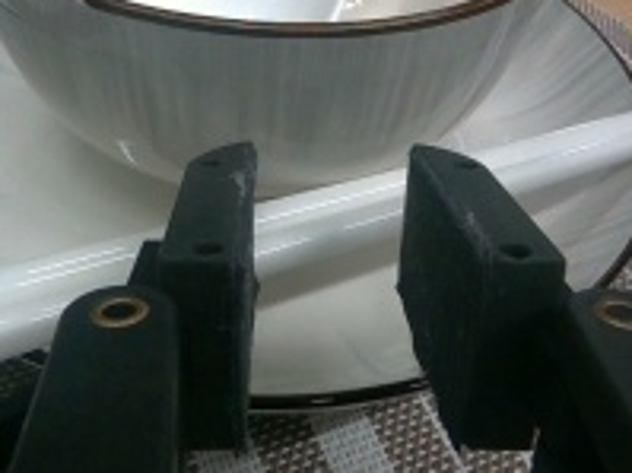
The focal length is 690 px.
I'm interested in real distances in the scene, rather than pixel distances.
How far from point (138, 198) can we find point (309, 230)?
0.07 metres

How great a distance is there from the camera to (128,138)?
0.382 feet

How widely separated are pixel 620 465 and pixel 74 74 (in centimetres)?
9.0

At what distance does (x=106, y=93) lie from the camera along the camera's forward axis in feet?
0.35

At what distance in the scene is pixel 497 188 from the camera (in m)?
0.09

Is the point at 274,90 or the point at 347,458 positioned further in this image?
the point at 347,458

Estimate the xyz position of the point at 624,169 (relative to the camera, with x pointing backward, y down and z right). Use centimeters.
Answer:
(-14.9, -1.4, 6.4)

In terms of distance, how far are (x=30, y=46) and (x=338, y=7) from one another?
0.241 ft

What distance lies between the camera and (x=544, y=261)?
2.92 inches

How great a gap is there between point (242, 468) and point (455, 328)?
6.3cm

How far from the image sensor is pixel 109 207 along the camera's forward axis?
15.8 cm

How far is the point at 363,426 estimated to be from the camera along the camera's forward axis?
13.7 cm

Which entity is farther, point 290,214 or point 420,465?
point 420,465

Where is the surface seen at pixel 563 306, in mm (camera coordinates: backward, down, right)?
(-75, 7, 26)

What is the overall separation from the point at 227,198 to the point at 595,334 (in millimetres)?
43

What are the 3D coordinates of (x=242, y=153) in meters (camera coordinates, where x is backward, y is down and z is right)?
(-0.105, -0.013, -0.011)

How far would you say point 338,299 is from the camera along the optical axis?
0.481ft

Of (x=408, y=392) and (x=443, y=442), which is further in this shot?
(x=443, y=442)

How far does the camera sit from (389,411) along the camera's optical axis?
0.14 m

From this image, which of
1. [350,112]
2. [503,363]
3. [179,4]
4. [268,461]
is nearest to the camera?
[503,363]

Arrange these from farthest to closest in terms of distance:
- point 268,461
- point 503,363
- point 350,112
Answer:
point 268,461, point 350,112, point 503,363

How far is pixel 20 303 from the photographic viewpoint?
0.09m

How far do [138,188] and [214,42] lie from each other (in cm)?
7.9
